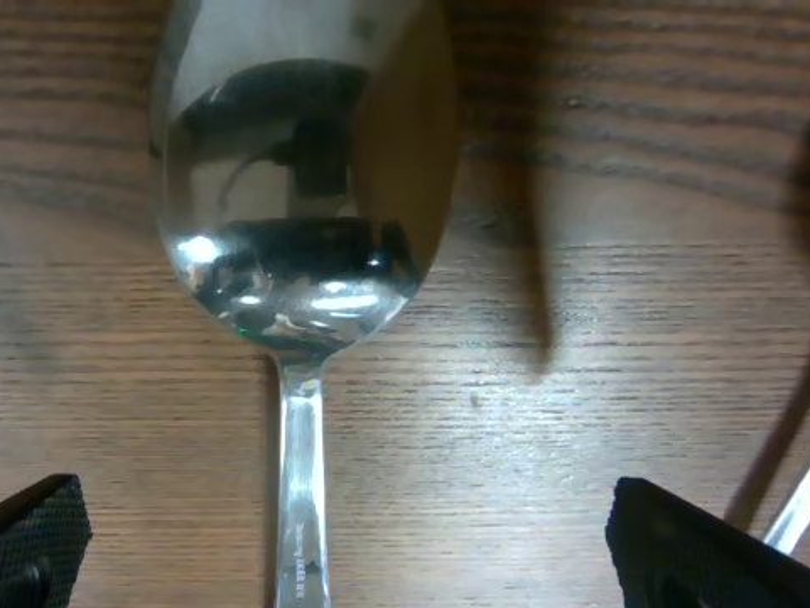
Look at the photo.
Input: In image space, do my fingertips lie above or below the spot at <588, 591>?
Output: above
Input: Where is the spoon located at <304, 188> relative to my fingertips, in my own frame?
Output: left: 5 millimeters, up: 54 millimeters, forward: 2 millimeters
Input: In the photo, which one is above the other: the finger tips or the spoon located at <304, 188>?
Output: the spoon located at <304, 188>
